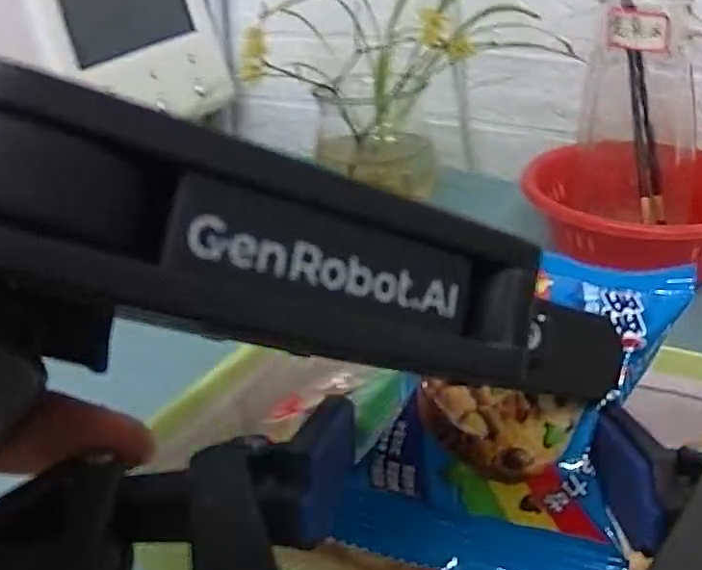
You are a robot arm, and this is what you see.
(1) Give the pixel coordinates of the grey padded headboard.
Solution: Not in the image
